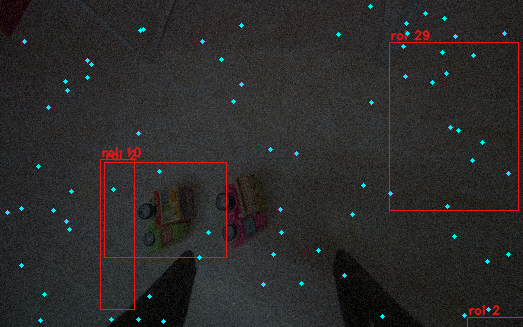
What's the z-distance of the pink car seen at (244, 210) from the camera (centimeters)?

14.3 cm

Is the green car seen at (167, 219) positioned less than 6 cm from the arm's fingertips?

no

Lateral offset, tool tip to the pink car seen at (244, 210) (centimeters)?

1.3 cm to the left

